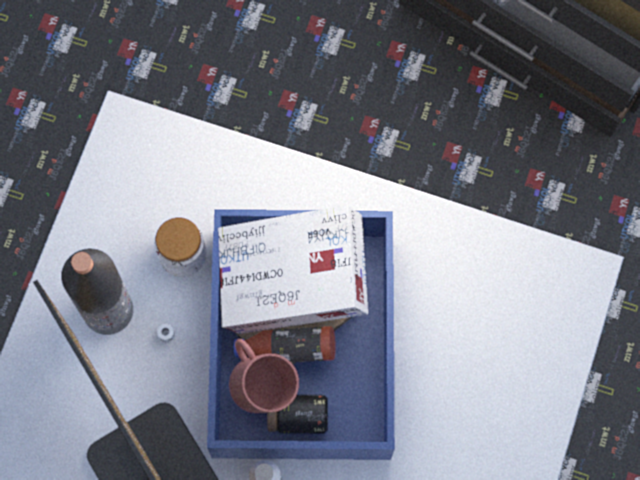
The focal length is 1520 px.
- What is the distance between the camera and the jar near column 180, row 247 in metres?
= 2.54
- Depth of the bottle near column 97, row 291 from the viewer in metres?
= 2.36
- Which is nearer in depth, the surface at column 398, row 172 or the surface at column 368, row 274?
= surface at column 368, row 274
- The surface at column 217, row 112 or the mug near column 262, row 381, which one's closer?
= mug near column 262, row 381
- Which is more close to camera, the surface at column 79, row 310 or the surface at column 74, row 59?
= surface at column 79, row 310
- Which is farther out, the surface at column 9, row 298 or the surface at column 302, row 440?
= surface at column 9, row 298
- What distance is there between the jar near column 180, row 247 and the mug near column 262, row 381 in metres?
= 0.26
- How far is the bottle near column 97, row 291 from the surface at column 368, row 274 in metres?
= 0.51
